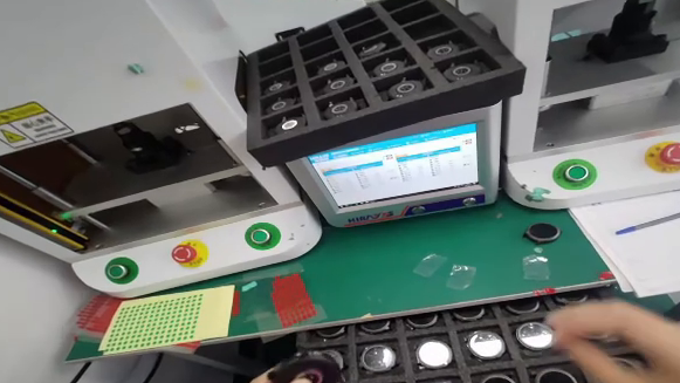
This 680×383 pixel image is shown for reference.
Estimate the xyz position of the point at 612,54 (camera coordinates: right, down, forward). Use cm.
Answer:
(37.9, -24.8, 53.6)

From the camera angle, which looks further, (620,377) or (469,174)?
(469,174)

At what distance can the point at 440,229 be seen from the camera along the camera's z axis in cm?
59.1

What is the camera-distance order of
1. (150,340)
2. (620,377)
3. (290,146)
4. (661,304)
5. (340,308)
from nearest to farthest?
(620,377) < (290,146) < (340,308) < (150,340) < (661,304)

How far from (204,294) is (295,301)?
0.17m

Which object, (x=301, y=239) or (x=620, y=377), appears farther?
(x=301, y=239)

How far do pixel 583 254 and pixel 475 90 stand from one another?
31.8cm

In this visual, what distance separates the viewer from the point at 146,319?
601 millimetres

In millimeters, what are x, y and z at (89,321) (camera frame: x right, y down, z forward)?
(-425, 296, 636)

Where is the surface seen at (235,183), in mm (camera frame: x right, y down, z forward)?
(-183, -14, 694)

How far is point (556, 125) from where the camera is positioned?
0.57 metres

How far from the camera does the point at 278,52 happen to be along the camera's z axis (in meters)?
0.65

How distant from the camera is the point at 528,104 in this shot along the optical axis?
46.6cm

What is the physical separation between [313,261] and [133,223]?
0.34 meters

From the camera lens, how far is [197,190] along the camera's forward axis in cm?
70.0

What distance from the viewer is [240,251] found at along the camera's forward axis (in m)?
0.60

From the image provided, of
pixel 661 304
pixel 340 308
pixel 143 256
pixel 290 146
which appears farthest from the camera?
pixel 661 304

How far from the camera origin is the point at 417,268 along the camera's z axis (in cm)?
52.5

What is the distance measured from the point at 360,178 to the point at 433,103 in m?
0.17

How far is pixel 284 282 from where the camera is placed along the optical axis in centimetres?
58.1

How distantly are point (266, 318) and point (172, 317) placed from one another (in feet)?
0.56

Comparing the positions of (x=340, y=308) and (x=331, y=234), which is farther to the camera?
(x=331, y=234)

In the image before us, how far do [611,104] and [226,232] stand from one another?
642 mm
